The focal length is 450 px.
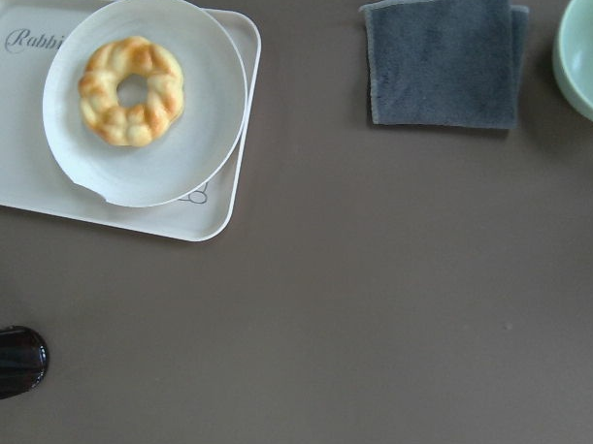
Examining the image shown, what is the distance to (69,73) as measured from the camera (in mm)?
442

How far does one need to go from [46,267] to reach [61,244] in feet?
0.090

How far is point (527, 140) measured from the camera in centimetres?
39.2

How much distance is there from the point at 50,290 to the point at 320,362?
0.902 ft

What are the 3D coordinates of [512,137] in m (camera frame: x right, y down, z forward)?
(0.190, -0.075, 0.394)

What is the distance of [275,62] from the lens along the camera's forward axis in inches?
16.80

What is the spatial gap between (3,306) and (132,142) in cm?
21.8

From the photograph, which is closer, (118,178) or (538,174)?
(538,174)

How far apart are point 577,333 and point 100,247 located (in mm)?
439

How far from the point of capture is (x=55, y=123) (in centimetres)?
43.7

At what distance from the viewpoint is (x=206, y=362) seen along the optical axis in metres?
0.418

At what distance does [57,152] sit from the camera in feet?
1.403

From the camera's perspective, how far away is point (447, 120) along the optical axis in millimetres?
396

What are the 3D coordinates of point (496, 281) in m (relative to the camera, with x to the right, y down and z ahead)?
(0.173, 0.052, 0.388)

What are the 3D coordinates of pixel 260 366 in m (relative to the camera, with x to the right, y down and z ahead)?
(-0.033, 0.133, 0.410)

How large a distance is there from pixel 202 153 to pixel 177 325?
0.539 ft

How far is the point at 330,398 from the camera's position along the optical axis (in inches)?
15.75

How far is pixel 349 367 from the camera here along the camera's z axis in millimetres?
399

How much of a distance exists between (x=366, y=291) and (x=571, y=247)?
0.177m

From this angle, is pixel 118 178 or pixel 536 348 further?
pixel 118 178

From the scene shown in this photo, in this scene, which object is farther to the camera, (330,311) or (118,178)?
(118,178)
